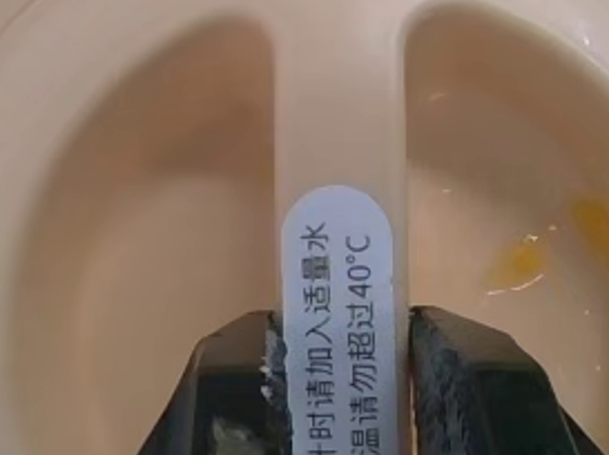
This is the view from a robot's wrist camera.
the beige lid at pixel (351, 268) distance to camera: 10.1 centimetres
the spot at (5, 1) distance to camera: 12.0 centimetres
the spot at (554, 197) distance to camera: 12.4 centimetres
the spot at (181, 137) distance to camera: 12.4 centimetres
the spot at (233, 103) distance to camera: 12.3 centimetres
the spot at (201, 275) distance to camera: 12.3 centimetres
